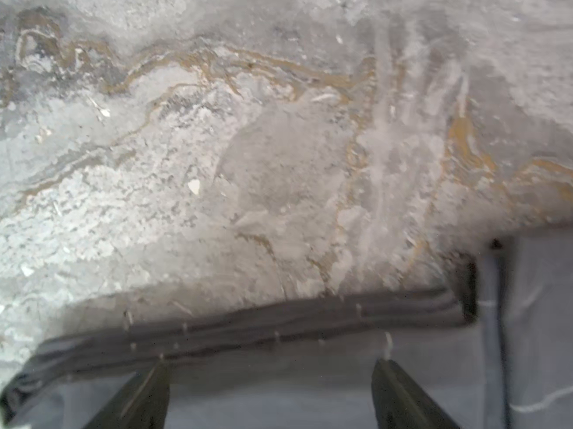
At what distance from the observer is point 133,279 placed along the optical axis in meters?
0.126

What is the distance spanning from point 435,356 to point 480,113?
10.4cm

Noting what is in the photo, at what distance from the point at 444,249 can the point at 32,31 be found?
201mm

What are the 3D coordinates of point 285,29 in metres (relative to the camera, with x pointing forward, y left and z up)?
(0.129, 0.001, 0.076)

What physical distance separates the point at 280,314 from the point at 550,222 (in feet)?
0.442

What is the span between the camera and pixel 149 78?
12.5 centimetres

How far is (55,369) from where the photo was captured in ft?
0.373

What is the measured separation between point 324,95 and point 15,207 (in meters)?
0.140

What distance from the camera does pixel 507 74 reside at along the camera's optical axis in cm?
14.0

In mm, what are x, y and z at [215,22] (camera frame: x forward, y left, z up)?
(126, 31, 78)

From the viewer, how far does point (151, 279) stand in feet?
0.416

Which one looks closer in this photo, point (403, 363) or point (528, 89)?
point (403, 363)

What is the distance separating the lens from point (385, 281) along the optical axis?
13.6 centimetres

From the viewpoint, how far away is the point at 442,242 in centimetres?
13.9

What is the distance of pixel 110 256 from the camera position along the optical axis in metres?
0.125

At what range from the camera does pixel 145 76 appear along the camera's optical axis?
4.90 inches

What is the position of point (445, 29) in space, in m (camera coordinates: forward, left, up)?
(0.136, -0.073, 0.079)

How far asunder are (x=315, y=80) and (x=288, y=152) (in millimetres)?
33

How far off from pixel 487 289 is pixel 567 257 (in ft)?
0.111
